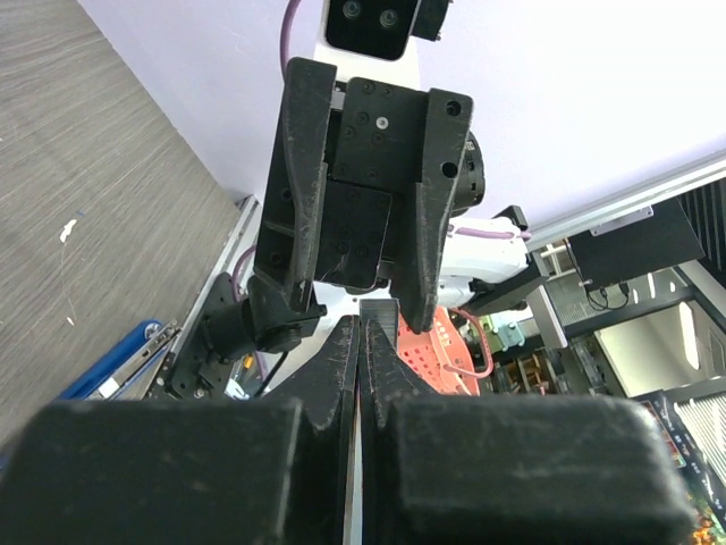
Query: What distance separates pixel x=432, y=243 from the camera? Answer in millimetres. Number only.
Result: 166
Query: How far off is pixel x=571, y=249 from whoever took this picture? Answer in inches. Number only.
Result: 37.8
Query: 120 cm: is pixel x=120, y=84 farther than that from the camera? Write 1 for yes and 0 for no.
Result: 0
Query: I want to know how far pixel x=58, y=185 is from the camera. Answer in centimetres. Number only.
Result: 42.7
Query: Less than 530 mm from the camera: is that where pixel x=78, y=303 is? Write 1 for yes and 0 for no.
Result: 1
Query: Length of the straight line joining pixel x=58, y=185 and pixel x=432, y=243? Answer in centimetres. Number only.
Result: 42.0
